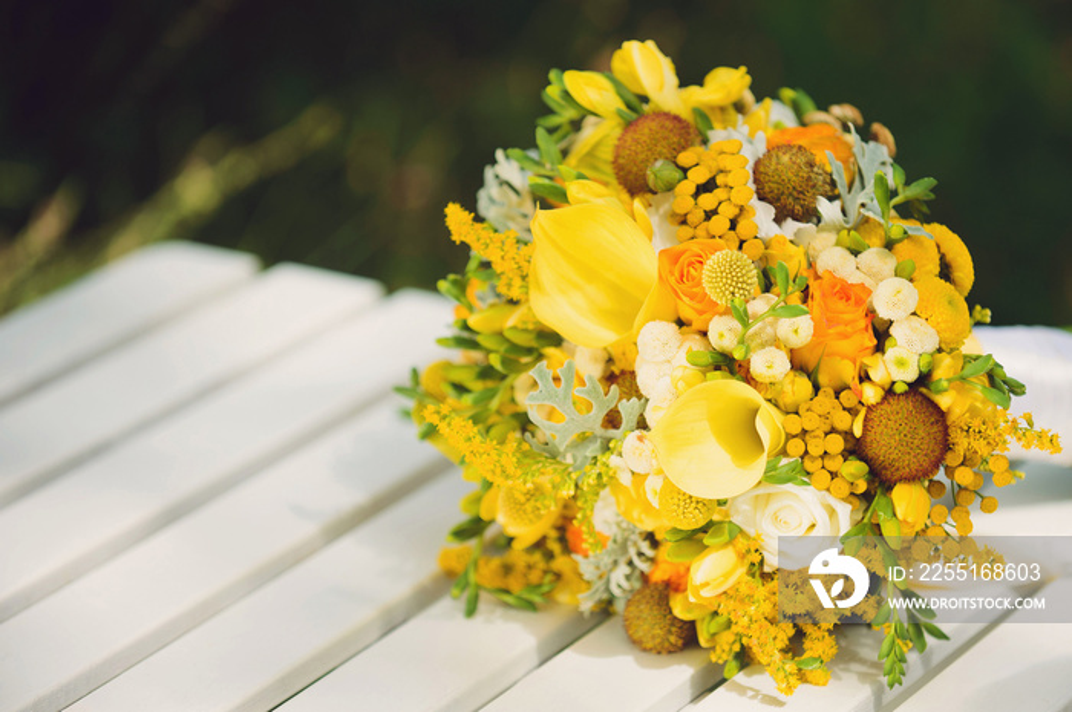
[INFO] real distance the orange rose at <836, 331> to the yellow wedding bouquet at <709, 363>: 0.05 m
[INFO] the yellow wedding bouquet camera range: 0.70 m
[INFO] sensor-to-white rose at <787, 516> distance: 0.70 m
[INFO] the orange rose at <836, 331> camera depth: 0.69 m
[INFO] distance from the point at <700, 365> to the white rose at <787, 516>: 0.07 m
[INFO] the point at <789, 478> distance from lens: 0.68 m
